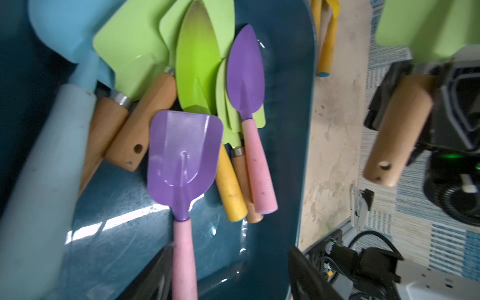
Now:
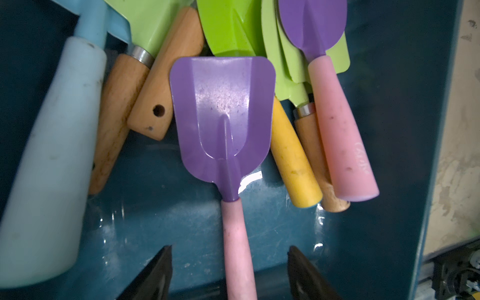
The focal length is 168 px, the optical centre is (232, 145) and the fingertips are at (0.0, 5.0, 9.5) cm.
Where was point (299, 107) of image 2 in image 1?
[235, 149]
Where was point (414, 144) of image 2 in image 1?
[294, 177]
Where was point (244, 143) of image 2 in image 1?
[196, 174]
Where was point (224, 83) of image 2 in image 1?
[190, 131]
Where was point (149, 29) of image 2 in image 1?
[131, 81]
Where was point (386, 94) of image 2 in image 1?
[283, 146]
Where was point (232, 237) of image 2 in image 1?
[182, 251]
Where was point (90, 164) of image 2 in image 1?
[77, 194]
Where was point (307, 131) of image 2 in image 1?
[240, 166]
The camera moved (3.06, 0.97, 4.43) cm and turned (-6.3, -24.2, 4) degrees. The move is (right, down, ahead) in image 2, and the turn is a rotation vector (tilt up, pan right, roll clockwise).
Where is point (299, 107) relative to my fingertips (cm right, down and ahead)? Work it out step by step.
Same point in image 1: (235, 149)
Lens distortion: small, but non-square pixels can throw off triangulation
Depth: about 14.3 cm
Right of the camera = (x - centre x) * depth / focal length = (299 - 232) * 14.3 / 168 = 5.7 cm
Down from the camera = (y - centre y) * depth / focal length = (107 - 145) * 14.3 / 168 = -3.2 cm
Offset = (right, down, depth) - fingertips = (5.7, -3.2, 14.3) - (0.0, 5.0, 9.5) = (5.7, -8.2, 4.8) cm
Would closing now pinch that exact spot? no
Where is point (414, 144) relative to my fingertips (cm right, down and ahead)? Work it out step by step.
Same point in image 1: (294, 177)
Lens distortion: small
With the camera's turn undone = (294, 177) rotated by (6.3, 24.2, -4) degrees = (397, 156)
Shift in x = 397 - 414 = -17 px
Pixels from centre = 397 - 232 = 165 px
Depth = (focal length * move right - pixels from centre * move ahead) / shift = (168 * 3.06 - 165 * 4.43) / (-17) = (514.08 - 730.95) / (-17) = -216.87 / (-17) = 12.8 cm
Right of the camera = (x - centre x) * depth / focal length = (414 - 232) * 12.8 / 168 = 13.9 cm
Down from the camera = (y - centre y) * depth / focal length = (144 - 145) * 12.8 / 168 = -0.1 cm
Offset = (right, down, depth) - fingertips = (13.9, -0.1, 12.8) - (0.0, 5.0, 9.5) = (13.9, -5.1, 3.3) cm
Would closing now pinch that exact spot? no
